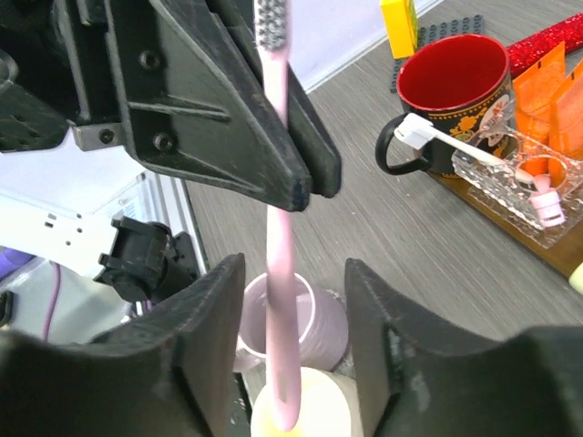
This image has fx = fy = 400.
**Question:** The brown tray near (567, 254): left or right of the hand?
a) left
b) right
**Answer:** b

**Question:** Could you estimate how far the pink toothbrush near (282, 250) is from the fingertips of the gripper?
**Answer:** 0.7 in

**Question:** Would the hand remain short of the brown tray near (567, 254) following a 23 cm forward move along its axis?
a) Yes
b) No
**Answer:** b

